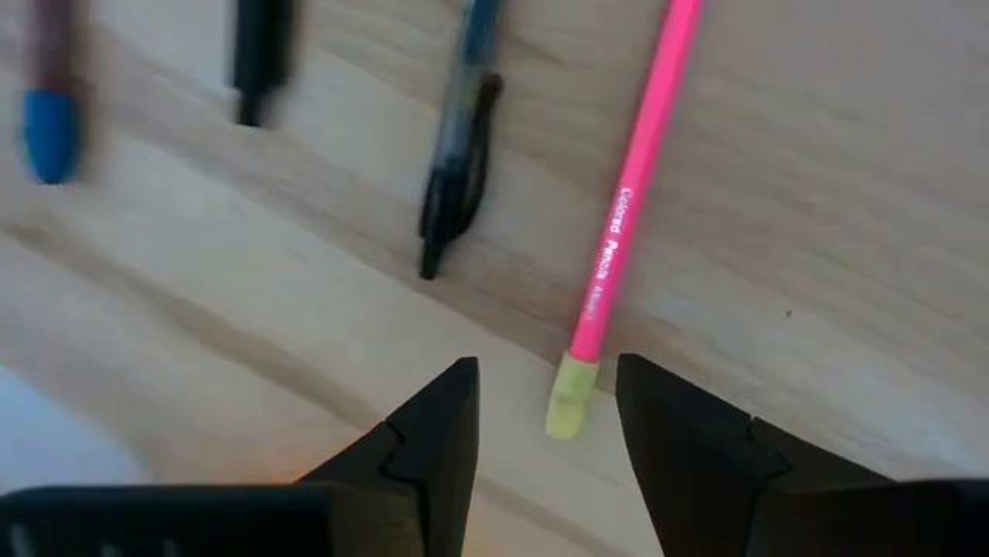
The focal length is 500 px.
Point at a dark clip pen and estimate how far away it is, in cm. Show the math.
Pixel: (458, 147)
Edge pixels: (437, 134), (489, 145)
Apparent size = sqrt((489 - 437)**2 + (145 - 134)**2) = 53 px
Physical size ~ 1.4 cm
Distance = focal length * physical size / apparent size = 500 * 1.4 / 53 = 13.2 cm
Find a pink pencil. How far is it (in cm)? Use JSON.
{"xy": [628, 225], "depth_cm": 13.2}
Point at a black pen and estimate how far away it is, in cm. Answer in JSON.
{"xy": [257, 58], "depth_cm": 13.1}
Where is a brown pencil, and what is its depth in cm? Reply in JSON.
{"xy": [45, 113], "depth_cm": 13.8}
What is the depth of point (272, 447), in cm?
15.6
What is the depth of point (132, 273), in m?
0.149
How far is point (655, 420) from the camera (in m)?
0.085
